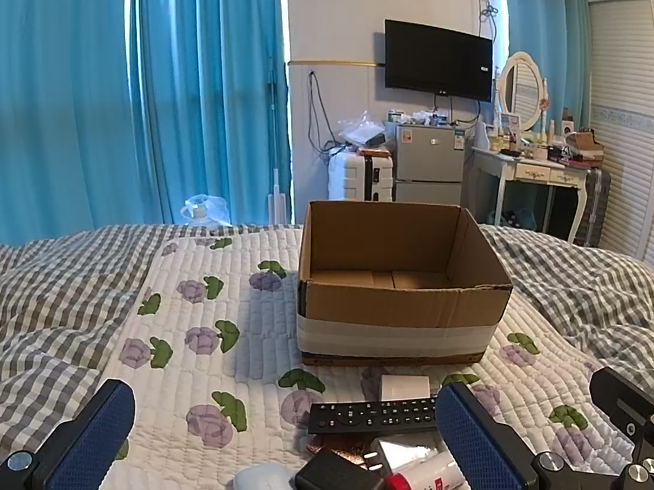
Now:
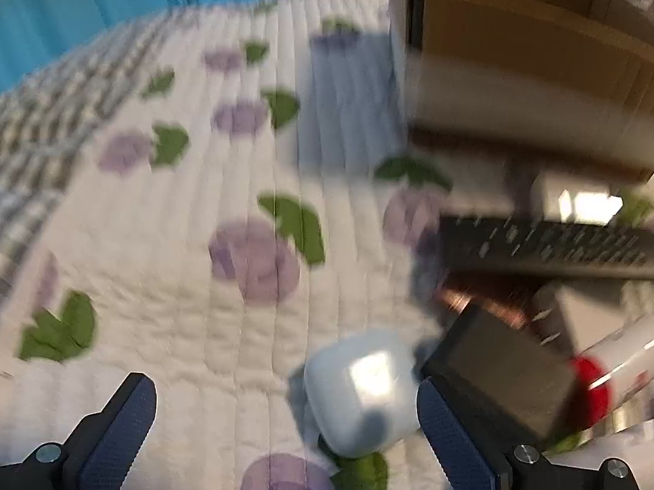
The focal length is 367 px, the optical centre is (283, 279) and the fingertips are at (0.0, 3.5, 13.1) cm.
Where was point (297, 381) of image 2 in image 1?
[230, 486]
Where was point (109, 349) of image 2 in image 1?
[135, 459]
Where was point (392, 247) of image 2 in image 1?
[285, 423]
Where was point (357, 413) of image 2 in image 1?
out of view
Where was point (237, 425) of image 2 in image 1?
out of view
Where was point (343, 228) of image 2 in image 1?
[258, 412]
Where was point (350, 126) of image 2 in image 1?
[268, 350]
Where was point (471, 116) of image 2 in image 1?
[337, 347]
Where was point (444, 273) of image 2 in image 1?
[312, 436]
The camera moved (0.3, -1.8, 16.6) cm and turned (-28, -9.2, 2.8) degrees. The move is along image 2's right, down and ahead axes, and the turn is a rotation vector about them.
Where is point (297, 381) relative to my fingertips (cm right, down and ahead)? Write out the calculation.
Match in image 1: (230, 486)
Lens distortion: too large to triangulate
Estimated depth ≈ 15.5 cm
Right of the camera = (x - centre x) * depth / focal length = (297 - 283) * 15.5 / 367 = 0.6 cm
Down from the camera = (y - centre y) * depth / focal length = (381 - 279) * 15.5 / 367 = 4.3 cm
Offset = (right, down, depth) - fingertips = (0.6, 4.3, 15.5) - (0.0, 3.5, 13.1) = (0.6, 0.8, 2.4) cm
Between the fingers? no
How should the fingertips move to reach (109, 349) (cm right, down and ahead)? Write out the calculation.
Match in image 1: (135, 459)
Lens distortion: too large to triangulate
Estimated depth ≈ 13.7 cm
Right of the camera ≈ -7.1 cm
Down from the camera ≈ 2.9 cm
Offset = (right, down, depth) - fingertips = (-7.1, 2.9, 13.7) - (0.0, 3.5, 13.1) = (-7.1, -0.6, 0.6) cm
Between the fingers? no
